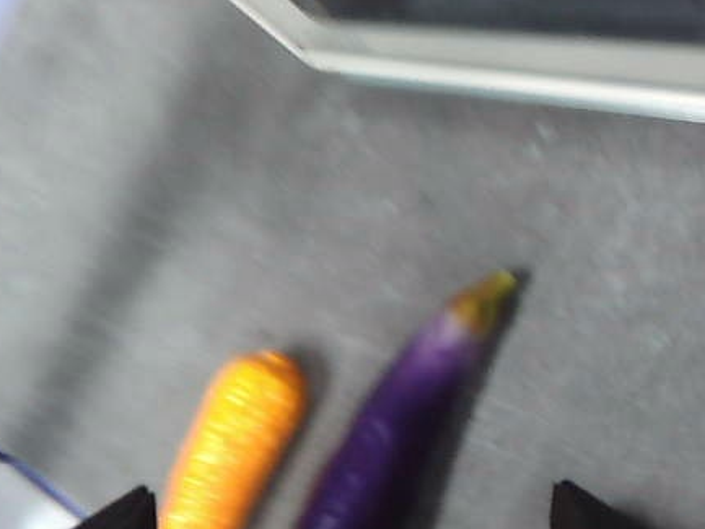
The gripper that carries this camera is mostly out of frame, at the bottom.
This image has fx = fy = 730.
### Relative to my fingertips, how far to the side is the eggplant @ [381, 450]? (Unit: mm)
Right by 12 mm.

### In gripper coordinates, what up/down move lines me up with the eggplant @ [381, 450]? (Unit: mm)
Down by 95 mm.

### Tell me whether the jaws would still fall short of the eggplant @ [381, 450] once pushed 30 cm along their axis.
No.

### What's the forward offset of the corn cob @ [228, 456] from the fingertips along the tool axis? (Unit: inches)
8.8 in.

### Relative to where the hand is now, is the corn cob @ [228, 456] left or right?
Left.

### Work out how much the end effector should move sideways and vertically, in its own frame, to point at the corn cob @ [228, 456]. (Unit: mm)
Left by 64 mm, then down by 124 mm.

